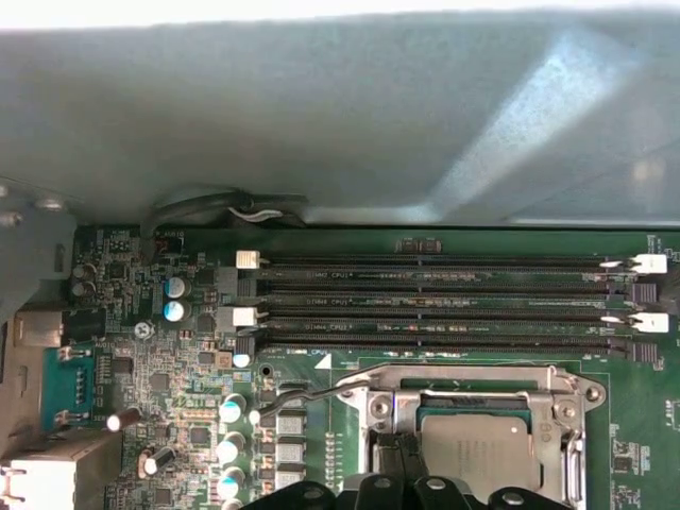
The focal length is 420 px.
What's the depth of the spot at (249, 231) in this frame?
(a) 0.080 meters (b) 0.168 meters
b
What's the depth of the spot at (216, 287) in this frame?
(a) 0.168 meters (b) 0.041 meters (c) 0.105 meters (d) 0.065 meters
a
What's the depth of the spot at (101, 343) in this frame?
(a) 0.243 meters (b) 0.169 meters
b
